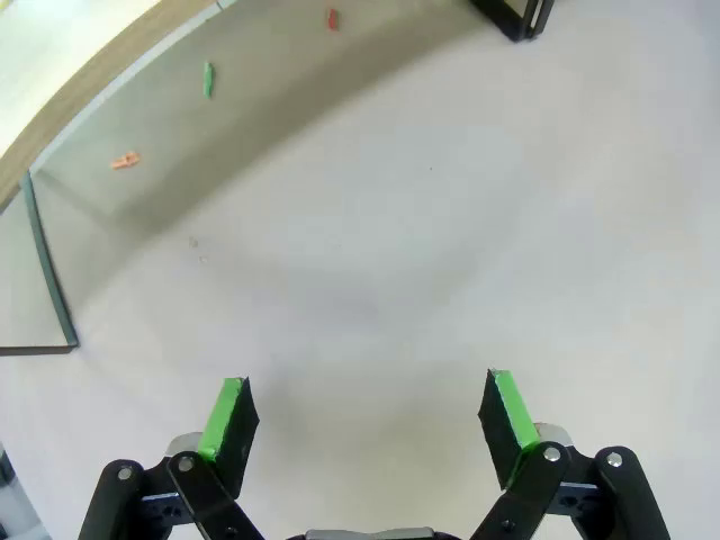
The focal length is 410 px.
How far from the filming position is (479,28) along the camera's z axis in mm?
243

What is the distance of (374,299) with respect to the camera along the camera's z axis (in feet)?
0.781

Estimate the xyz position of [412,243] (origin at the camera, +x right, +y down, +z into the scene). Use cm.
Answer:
(3.1, -1.9, 23.8)

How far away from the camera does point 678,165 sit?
0.711ft

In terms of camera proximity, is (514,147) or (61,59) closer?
(61,59)

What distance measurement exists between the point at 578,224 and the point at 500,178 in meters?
0.057

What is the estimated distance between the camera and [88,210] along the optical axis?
0.274m

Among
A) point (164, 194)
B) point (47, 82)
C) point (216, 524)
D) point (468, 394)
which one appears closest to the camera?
point (216, 524)

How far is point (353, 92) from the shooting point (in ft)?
0.823

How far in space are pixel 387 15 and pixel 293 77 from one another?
0.083 meters

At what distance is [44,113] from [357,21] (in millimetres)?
227

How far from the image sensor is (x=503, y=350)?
0.226 m

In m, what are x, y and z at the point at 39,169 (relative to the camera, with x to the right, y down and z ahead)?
(-0.300, -0.100, 0.290)

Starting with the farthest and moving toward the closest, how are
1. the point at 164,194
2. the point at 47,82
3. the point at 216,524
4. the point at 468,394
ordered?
the point at 164,194 > the point at 468,394 > the point at 47,82 > the point at 216,524

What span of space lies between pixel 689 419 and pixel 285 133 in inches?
13.39

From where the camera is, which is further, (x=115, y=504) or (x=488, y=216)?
(x=488, y=216)

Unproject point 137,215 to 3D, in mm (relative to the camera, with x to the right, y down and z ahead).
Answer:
(-162, -44, 266)

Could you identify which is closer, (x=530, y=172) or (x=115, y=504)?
(x=115, y=504)

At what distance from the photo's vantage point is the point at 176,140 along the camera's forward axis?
0.875 ft

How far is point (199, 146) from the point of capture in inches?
10.36

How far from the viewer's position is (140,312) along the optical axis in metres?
0.259

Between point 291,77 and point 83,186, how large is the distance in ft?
0.631

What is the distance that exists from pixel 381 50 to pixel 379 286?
162mm
